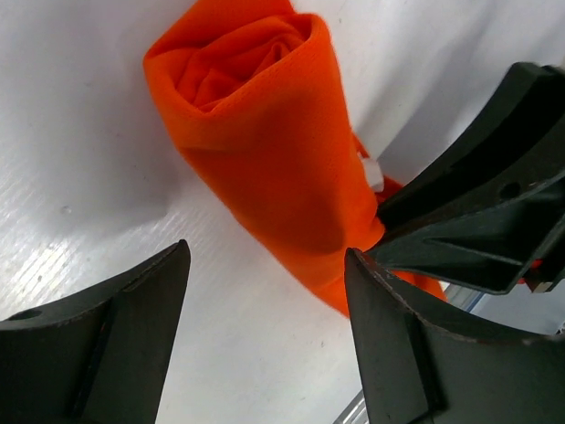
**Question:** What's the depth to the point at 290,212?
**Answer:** Roughly 14.6 cm.

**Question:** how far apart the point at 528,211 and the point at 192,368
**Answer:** Roughly 20.5 cm.

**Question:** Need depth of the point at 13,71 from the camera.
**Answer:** Roughly 11.7 cm.

